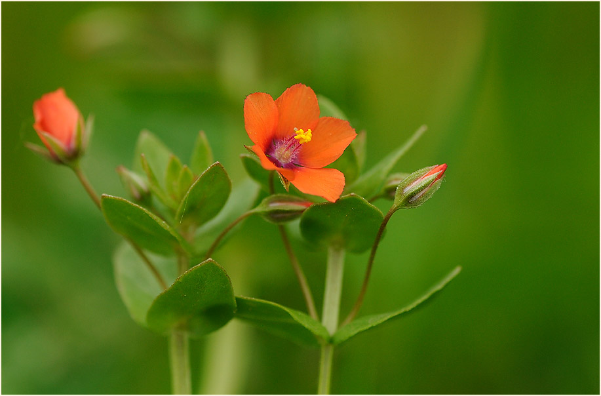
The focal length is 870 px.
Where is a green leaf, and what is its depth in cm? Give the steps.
Location: (389, 315)
Endpoints: (331, 340), (460, 271)
Span in the image = sqrt((460 - 331)^2 + (340 - 271)^2) = 146 px
Actual span: about 1.5 cm
Depth = focal length * actual span / span in the image = 870 * 1.5 / 146 = 8.9 cm
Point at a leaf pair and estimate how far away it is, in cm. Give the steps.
Location: (314, 328)
Endpoints: (235, 316), (459, 271)
Span in the image = sqrt((459 - 235)^2 + (316 - 271)^2) = 228 px
Actual span: about 2.4 cm
Depth = focal length * actual span / span in the image = 870 * 2.4 / 228 = 9.2 cm
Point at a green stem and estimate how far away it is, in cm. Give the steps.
Location: (133, 244)
Endpoints: (71, 166), (166, 289)
Span in the image = sqrt((166 - 71)^2 + (289 - 166)^2) = 155 px
Actual span: about 1.8 cm
Depth = focal length * actual span / span in the image = 870 * 1.8 / 155 = 10.1 cm
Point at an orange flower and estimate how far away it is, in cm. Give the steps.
Location: (298, 139)
Endpoints: (255, 93), (343, 189)
Span in the image = sqrt((343 - 255)^2 + (189 - 93)^2) = 130 px
Actual span: about 1.4 cm
Depth = focal length * actual span / span in the image = 870 * 1.4 / 130 = 9.4 cm
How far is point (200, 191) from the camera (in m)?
0.092
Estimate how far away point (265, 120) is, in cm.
8.9
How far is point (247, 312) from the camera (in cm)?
9.4
